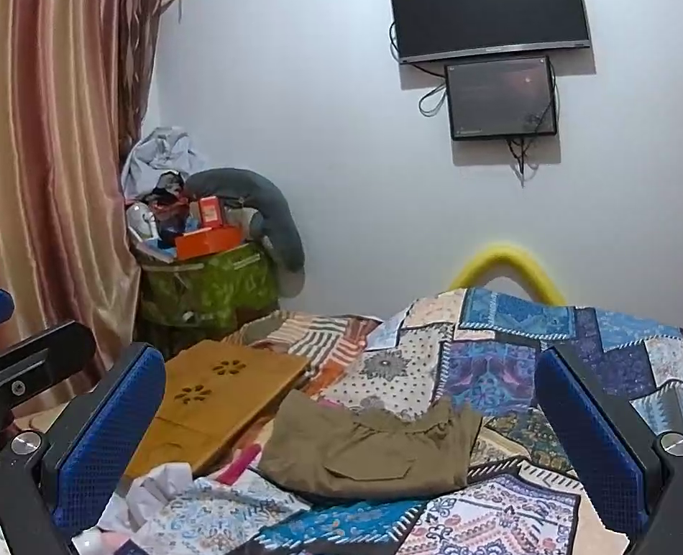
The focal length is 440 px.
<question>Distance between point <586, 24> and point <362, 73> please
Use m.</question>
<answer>Straight line: 0.906 metres.</answer>
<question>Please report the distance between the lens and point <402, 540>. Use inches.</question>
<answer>The depth is 15.3 inches.</answer>
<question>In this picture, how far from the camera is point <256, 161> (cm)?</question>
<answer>It's roughly 195.2 centimetres from the lens.</answer>
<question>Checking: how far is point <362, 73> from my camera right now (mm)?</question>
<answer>Around 1649 millimetres.</answer>
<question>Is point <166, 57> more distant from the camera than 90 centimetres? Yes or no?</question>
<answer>Yes</answer>
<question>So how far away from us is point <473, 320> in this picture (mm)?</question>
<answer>Its depth is about 907 millimetres.</answer>
